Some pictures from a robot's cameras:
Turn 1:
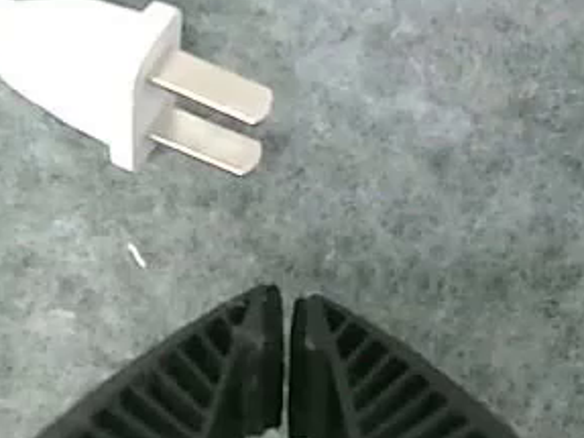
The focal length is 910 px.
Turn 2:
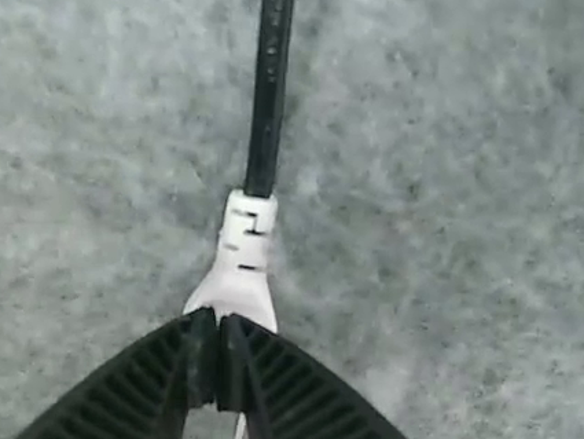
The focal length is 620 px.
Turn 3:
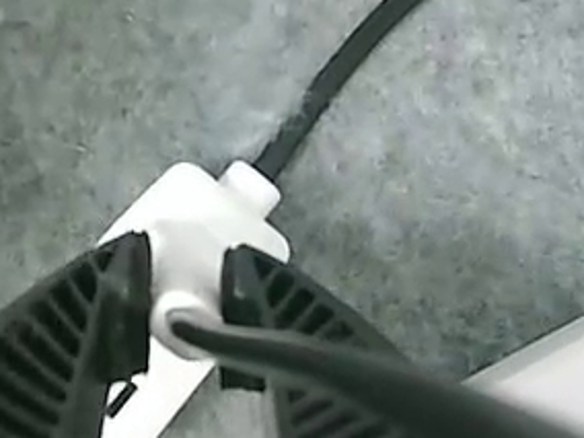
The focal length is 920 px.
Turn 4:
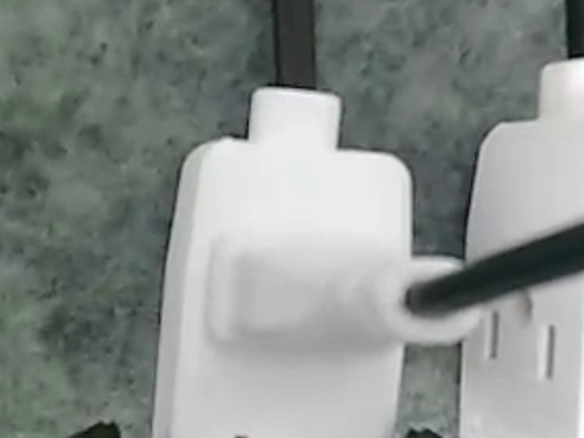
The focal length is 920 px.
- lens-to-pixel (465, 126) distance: 14.2 centimetres
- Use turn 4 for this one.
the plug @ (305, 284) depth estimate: 11.8 centimetres
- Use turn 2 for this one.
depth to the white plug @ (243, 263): 12.3 centimetres
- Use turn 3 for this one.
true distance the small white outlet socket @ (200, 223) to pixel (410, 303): 4.7 centimetres
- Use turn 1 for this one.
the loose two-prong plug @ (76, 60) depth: 12.0 centimetres
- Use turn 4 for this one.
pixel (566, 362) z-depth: 12.1 centimetres
